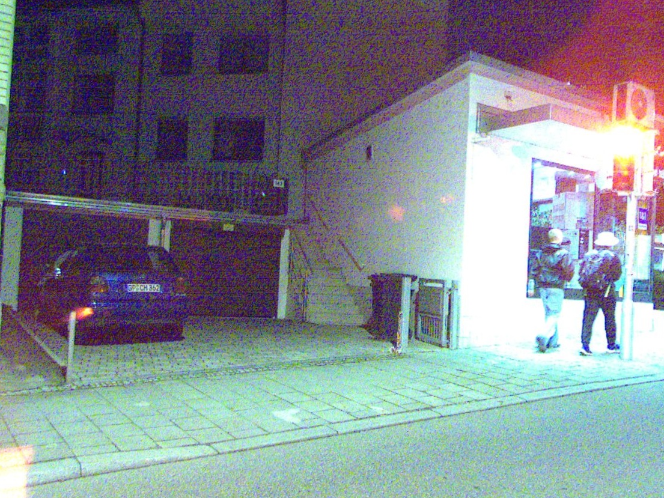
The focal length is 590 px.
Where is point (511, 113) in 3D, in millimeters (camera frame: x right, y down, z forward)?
(2549, -1863, 8849)

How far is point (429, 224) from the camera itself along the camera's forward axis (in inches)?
396

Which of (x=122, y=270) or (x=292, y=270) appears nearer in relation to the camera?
(x=122, y=270)

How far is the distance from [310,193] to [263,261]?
3.14 m

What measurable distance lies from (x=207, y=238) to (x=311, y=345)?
5479 mm

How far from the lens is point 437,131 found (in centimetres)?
992

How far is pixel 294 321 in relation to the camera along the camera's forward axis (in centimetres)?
1133

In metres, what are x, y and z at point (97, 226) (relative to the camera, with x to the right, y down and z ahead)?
(-4.93, -0.46, 11.97)

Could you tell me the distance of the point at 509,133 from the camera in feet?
31.9

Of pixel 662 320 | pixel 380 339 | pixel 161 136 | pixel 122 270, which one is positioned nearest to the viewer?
pixel 122 270

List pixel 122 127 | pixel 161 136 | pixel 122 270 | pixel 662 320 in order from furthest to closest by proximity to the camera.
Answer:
pixel 161 136, pixel 122 127, pixel 662 320, pixel 122 270

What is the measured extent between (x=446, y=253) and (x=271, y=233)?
17.3 feet

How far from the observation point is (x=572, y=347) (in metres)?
9.23

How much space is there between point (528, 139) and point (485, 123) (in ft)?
4.02

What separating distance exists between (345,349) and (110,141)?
44.1 feet

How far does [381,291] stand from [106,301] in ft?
14.9

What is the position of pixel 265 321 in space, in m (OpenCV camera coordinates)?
(-1.28, 1.32, 11.22)

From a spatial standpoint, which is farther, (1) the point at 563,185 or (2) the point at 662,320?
(2) the point at 662,320

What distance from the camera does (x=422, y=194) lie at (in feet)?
33.8

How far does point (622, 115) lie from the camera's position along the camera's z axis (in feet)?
35.3

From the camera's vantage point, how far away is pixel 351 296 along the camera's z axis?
13.1 metres

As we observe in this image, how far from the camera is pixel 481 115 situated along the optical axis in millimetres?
9279

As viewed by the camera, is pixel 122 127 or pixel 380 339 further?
pixel 122 127
